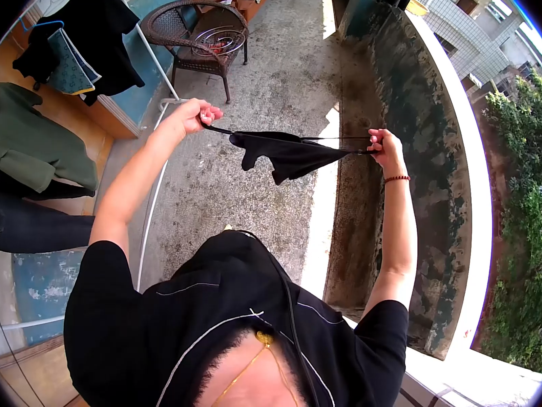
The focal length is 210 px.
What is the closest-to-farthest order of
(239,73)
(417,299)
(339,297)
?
1. (417,299)
2. (339,297)
3. (239,73)

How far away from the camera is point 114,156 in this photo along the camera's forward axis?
1347 millimetres

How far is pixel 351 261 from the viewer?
1414 mm

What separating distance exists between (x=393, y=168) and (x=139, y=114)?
177.4 cm

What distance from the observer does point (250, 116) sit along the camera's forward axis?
1.501 m

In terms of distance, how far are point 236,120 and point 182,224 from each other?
0.859 m

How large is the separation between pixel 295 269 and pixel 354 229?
52.1 centimetres

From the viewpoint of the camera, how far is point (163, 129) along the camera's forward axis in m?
0.312

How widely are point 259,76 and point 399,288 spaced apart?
1.848 meters

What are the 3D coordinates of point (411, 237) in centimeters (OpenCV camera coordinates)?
(25.9, 6.0, 31.8)

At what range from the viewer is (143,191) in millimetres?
303

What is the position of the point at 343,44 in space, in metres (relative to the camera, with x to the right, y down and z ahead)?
(0.832, -1.858, 1.797)

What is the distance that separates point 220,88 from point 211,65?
0.381 meters

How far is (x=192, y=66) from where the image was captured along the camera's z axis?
116.7 centimetres

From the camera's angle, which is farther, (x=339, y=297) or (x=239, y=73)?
(x=239, y=73)

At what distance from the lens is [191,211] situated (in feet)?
4.476

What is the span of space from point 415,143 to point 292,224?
990mm

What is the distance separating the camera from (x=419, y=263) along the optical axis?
84.4cm

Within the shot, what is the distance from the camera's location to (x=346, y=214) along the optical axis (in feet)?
4.764

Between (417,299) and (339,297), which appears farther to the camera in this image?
(339,297)

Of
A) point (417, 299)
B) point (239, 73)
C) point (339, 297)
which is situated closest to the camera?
point (417, 299)

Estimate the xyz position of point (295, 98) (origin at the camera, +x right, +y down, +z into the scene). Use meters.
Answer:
(0.202, -0.892, 1.601)
